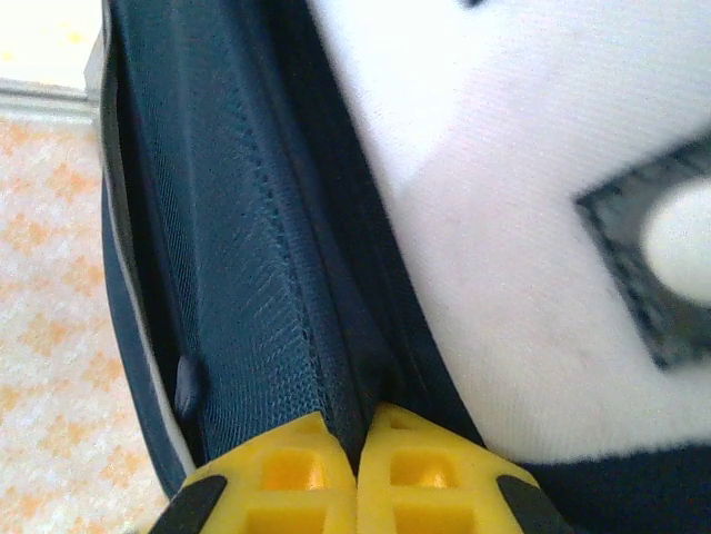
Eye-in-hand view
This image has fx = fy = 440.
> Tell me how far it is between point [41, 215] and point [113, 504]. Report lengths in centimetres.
42.7 centimetres
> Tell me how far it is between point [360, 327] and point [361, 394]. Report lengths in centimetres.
1.2 centimetres
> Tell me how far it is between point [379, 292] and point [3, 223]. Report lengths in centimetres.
69.4 centimetres
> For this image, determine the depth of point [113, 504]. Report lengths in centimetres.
62.0 centimetres
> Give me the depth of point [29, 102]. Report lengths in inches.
23.7 inches
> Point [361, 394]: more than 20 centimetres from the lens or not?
Nope
